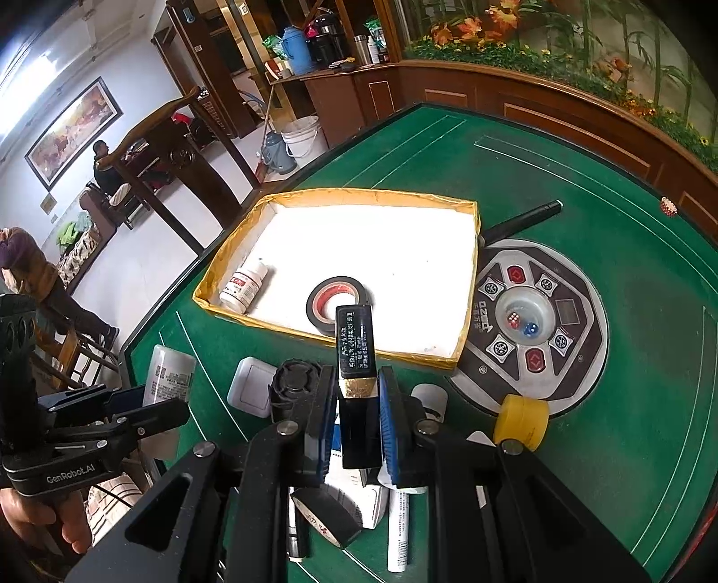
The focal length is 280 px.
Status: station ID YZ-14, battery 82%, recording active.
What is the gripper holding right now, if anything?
It is holding a narrow black box with small pale print on it.
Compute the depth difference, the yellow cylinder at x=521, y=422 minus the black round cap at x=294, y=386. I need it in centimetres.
-6.4 cm
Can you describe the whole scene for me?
A gripper is working over a green game table that has a round panel with dice in the middle. A shallow white box with yellow edges sits on the table, with a small bottle and a roll of black tape in it, and various other small items lie nearby. Behind the table are wooden chairs, people, a framed picture on the wall and a planter of greenery and flowers.
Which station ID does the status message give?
YZ-14
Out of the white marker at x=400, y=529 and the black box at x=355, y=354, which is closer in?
the black box
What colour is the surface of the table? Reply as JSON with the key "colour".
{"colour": "green"}
